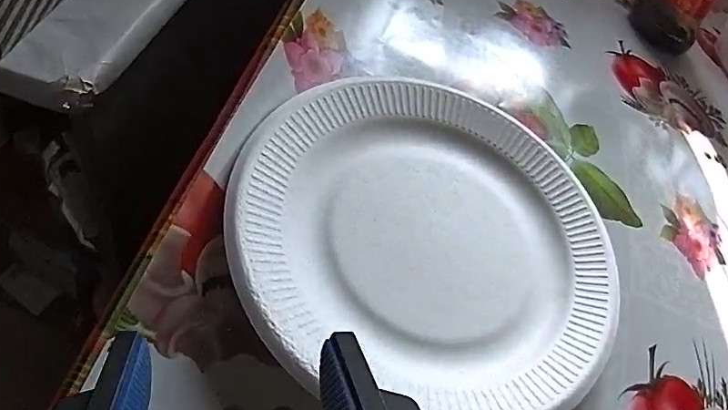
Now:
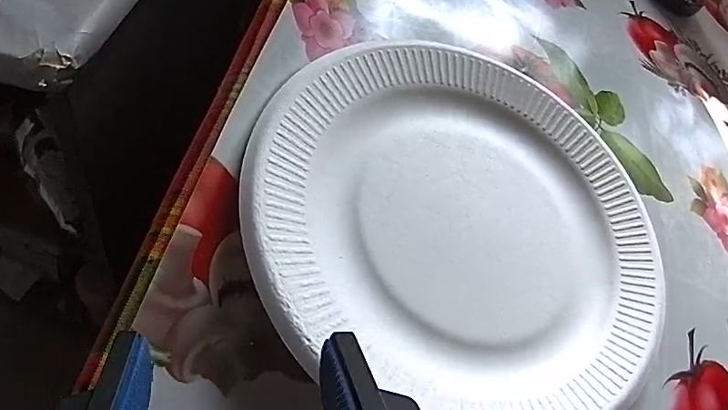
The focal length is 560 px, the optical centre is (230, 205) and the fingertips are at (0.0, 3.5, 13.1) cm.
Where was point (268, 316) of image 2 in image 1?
[243, 307]
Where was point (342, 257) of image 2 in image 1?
[312, 260]
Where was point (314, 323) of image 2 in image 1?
[281, 313]
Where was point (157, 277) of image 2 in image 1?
[150, 268]
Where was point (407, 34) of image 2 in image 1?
[390, 70]
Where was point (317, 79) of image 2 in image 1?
[301, 109]
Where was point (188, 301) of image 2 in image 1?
[176, 290]
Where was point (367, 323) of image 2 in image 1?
[331, 318]
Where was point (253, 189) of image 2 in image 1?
[237, 199]
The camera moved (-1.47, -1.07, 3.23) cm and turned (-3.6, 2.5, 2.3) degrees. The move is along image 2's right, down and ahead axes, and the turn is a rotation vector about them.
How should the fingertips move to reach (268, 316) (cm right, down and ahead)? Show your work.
Match in image 1: (243, 307)
Lens distortion: small
Without the rotation = (243, 307) rotated by (3.6, -2.5, -2.3) degrees = (222, 271)
Parallax in x = 222 - 268 = -46 px
Pixels from centre = 222 - 230 = -8 px
Depth = (focal length · move right - pixels from centre · move ahead) / parallax = (560 · (-1.47) - (-8) · 3.23) / (-46) = (-823.2 - (-25.84)) / (-46) = -797.36 / (-46) = 17.3 cm
Right of the camera = (x - centre x) · depth / focal length = (268 - 230) · 17.3 / 560 = 1.2 cm
Down from the camera = (y - centre y) · depth / focal length = (316 - 205) · 17.3 / 560 = 3.4 cm
From the fingertips = (right, down, depth) - fingertips = (1.2, 3.4, 17.3) - (0.0, 3.5, 13.1) = (1.2, -0.1, 4.2) cm
Is that point where the fingertips would close? no
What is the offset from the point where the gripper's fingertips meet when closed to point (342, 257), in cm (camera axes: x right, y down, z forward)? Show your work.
Match in image 1: (312, 260)
Lens distortion: small
Without the rotation = (312, 260) rotated by (3.6, -2.5, -2.3) degrees = (288, 222)
Parallax in x = 288 - 342 = -54 px
Pixels from centre = 288 - 230 = 58 px
Depth = (focal length · move right - pixels from centre · move ahead) / parallax = (560 · (-1.47) - 58 · 3.23) / (-54) = (-823.2 - 187.34) / (-54) = -1010.54 / (-54) = 18.7 cm
Right of the camera = (x - centre x) · depth / focal length = (342 - 230) · 18.7 / 560 = 3.7 cm
Down from the camera = (y - centre y) · depth / focal length = (257 - 205) · 18.7 / 560 = 1.7 cm
From the fingertips = (right, down, depth) - fingertips = (3.7, 1.7, 18.7) - (0.0, 3.5, 13.1) = (3.7, -1.8, 5.6) cm
Is that point where the fingertips would close? no
